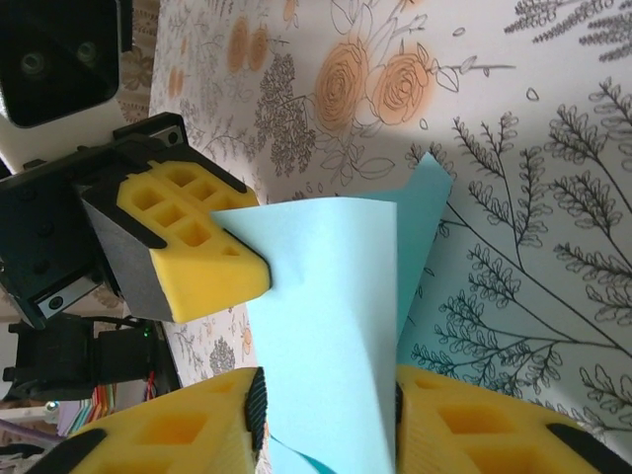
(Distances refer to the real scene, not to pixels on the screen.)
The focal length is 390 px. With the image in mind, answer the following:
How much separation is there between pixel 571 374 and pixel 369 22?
0.145 m

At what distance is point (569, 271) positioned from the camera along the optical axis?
94 mm

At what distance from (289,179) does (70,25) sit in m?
0.117

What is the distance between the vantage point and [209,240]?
136 mm

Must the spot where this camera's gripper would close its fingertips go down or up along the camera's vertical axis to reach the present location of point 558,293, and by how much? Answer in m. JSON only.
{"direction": "up", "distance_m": 0.021}

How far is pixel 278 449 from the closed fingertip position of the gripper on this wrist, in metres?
0.101

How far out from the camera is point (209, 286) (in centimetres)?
13.6

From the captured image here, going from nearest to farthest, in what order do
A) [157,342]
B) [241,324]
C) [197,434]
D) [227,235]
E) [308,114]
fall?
1. [197,434]
2. [227,235]
3. [308,114]
4. [241,324]
5. [157,342]

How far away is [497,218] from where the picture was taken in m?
0.110

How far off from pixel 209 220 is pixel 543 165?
0.108 m

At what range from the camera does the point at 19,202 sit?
13.2 centimetres

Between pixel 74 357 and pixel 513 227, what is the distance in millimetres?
448

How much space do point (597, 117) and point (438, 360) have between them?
82 mm

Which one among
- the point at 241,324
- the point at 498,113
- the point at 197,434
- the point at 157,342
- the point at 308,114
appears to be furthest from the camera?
the point at 157,342

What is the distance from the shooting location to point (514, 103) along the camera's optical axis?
10.7 cm

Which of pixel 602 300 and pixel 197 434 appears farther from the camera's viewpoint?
pixel 602 300

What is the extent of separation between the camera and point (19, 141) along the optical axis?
145 millimetres

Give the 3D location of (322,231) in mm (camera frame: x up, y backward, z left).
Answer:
(1, -111, -1)

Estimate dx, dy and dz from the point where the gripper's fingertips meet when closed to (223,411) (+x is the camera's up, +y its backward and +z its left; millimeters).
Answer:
(4, 25, 18)

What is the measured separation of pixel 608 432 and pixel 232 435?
0.274 ft

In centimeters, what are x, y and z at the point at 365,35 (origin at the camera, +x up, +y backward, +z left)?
(8.5, -16.1, -2.0)

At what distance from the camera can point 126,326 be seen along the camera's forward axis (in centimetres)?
48.8

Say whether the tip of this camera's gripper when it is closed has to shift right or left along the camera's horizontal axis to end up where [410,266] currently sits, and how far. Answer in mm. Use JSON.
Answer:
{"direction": "right", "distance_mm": 28}

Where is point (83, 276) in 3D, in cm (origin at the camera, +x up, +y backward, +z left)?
(-1.7, -17.0, 10.5)

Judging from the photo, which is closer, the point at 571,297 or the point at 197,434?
the point at 197,434

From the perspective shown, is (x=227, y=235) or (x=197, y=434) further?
(x=227, y=235)

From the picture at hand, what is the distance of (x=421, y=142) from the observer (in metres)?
0.135
